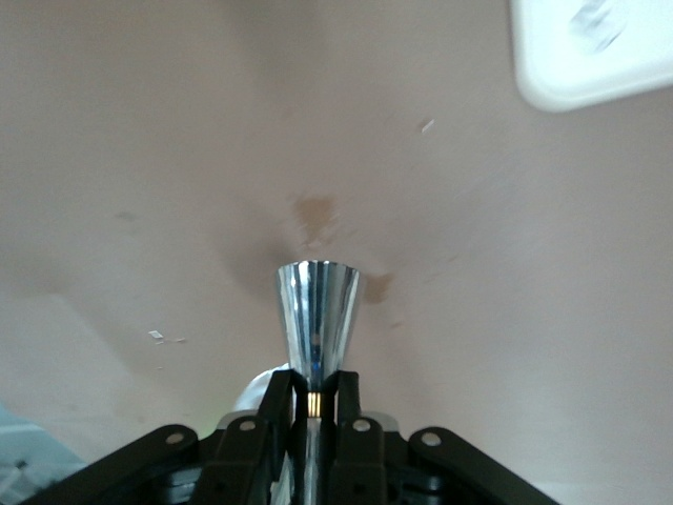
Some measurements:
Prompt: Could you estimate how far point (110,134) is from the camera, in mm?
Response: 360 millimetres

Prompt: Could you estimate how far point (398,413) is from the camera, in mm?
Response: 552 millimetres

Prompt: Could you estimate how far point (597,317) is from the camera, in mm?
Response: 402 millimetres

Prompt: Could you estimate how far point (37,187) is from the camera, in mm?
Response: 409 millimetres

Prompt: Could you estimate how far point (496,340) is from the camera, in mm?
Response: 443 millimetres

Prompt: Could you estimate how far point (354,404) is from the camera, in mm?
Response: 135 millimetres

